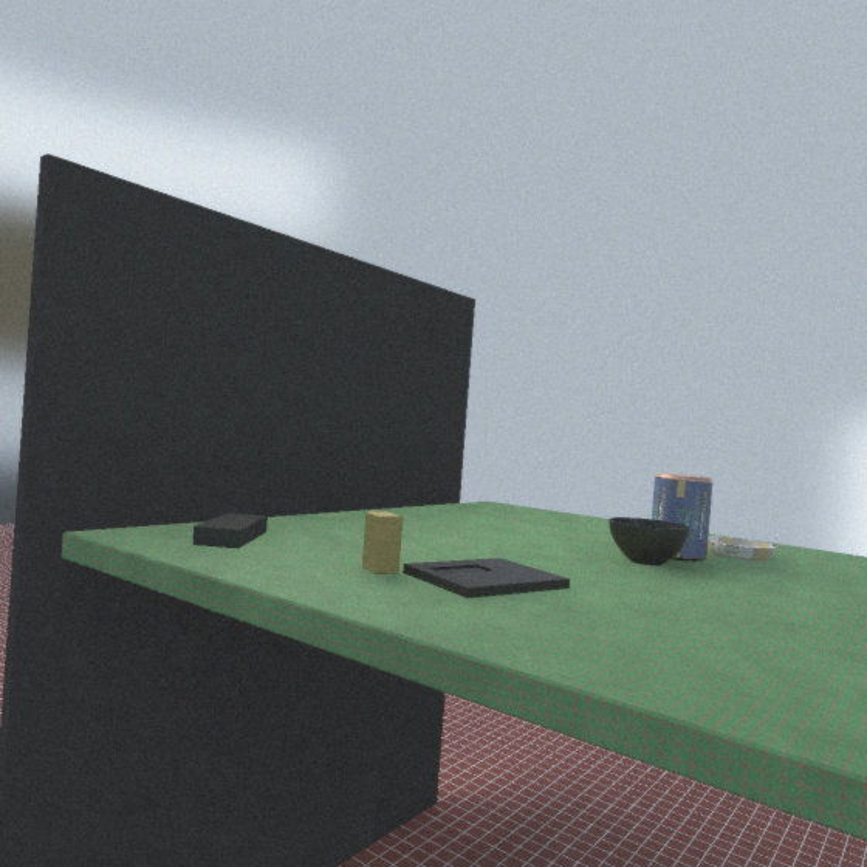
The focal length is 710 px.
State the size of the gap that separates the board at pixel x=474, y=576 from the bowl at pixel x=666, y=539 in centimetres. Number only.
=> 17.1
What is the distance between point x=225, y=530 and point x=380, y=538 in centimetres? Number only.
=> 19.3
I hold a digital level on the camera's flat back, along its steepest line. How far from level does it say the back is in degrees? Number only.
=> 89
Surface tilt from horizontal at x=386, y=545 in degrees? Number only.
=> 89
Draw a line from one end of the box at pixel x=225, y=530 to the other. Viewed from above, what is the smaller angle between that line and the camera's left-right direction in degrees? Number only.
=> 89
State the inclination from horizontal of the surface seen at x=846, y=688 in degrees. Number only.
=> 0
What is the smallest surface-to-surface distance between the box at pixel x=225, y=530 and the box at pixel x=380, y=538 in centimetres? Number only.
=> 14.9
